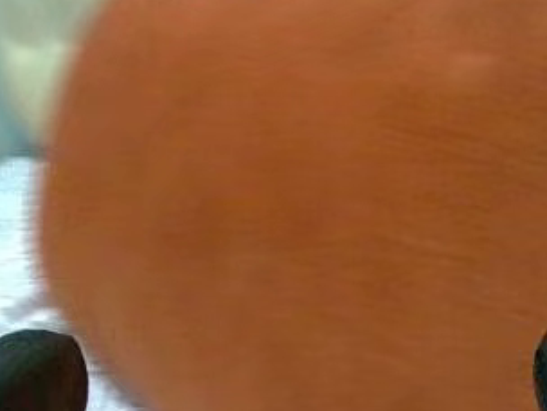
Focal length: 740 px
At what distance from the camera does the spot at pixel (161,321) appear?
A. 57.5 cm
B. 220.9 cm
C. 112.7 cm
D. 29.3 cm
D. 29.3 cm
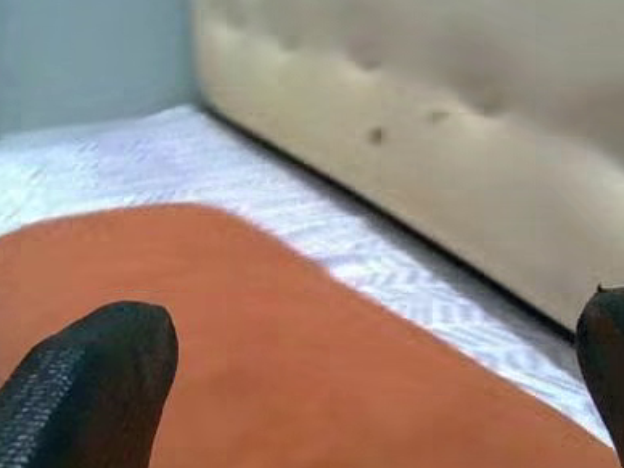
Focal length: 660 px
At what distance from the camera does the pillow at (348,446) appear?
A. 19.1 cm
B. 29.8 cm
B. 29.8 cm
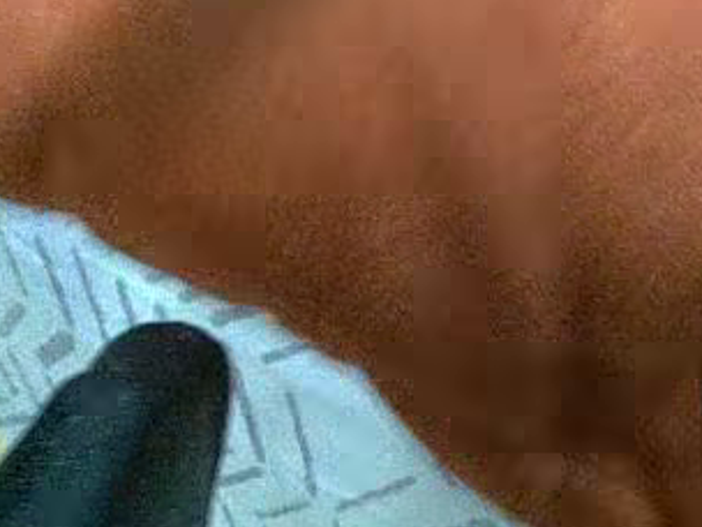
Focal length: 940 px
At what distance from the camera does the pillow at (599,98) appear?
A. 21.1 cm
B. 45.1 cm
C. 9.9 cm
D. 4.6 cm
C. 9.9 cm
